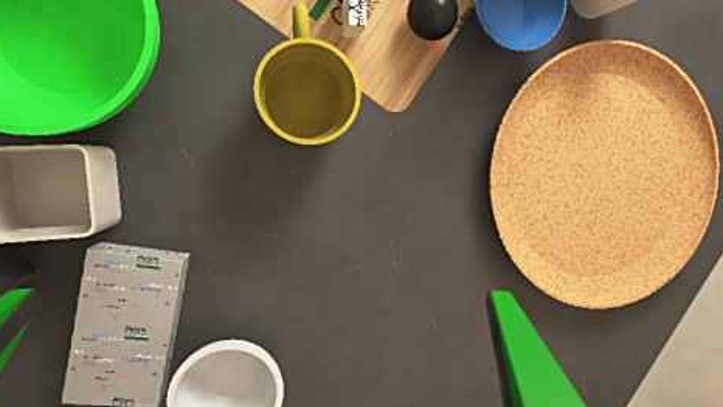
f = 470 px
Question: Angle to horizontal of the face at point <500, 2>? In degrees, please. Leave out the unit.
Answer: 0

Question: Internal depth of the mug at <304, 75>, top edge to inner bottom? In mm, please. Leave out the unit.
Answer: 51

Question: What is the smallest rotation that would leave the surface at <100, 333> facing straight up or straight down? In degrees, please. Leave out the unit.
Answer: 0

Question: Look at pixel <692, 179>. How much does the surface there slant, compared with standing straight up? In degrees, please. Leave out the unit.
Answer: 67

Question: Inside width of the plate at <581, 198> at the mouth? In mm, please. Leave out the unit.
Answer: 249

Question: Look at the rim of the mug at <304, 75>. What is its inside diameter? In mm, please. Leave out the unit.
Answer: 67

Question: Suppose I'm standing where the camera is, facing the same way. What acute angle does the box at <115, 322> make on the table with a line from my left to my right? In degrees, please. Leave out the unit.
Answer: 79

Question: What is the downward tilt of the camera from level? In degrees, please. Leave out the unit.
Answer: 78

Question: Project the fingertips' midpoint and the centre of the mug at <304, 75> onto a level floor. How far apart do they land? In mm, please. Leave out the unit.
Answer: 84

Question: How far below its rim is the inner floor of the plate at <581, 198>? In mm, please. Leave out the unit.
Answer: 17

